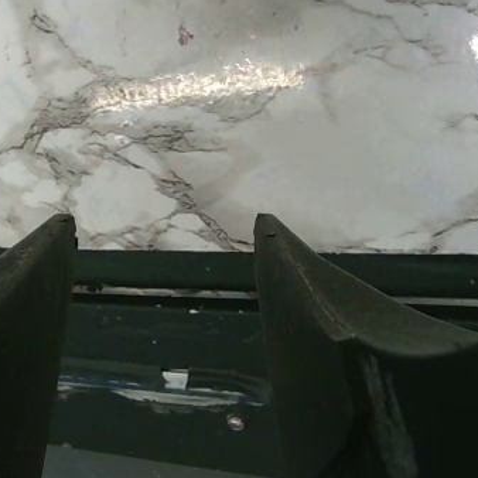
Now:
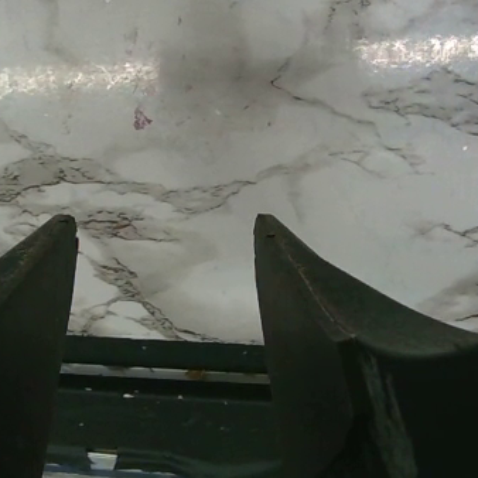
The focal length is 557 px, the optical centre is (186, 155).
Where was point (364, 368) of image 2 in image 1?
on the gripper
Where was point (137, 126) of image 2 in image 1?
[182, 42]
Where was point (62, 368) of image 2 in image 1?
[135, 286]
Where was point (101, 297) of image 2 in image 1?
[162, 211]
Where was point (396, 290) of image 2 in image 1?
[434, 188]
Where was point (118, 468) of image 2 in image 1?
[189, 387]
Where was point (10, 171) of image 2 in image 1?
[80, 95]
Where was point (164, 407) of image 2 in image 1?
[227, 323]
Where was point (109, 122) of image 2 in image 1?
[158, 41]
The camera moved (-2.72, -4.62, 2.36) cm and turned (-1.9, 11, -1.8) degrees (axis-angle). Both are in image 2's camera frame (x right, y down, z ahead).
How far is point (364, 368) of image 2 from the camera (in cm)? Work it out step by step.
In image 1: it moves with the camera, so can't triangulate
Estimated depth ≈ 5.9 cm
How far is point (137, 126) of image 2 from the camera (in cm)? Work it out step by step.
In image 1: (182, 42)
Lens distortion: small
Corrected for the turn = (182, 42) rotated by (1.9, -11, 1.8) degrees = (77, 18)
Parallax in y = 18 - 126 = -108 px
Pixels from centre = 18 - 155 = -137 px
Depth = (focal length · move down - pixels from centre · move ahead) / parallax = (557 · (-4.62) - (-137) · 2.36) / (-108) = (-2573.34 - (-323.32)) / (-108) = -2250.02 / (-108) = 20.8 cm
